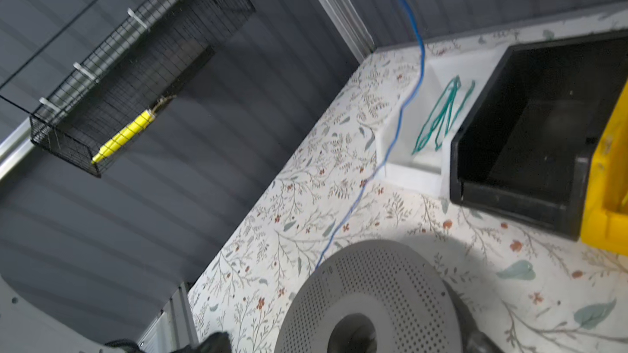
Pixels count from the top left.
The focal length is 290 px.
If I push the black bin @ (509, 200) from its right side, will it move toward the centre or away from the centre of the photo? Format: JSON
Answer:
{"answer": "toward the centre"}
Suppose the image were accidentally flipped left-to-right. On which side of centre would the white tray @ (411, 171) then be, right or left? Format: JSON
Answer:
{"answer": "left"}
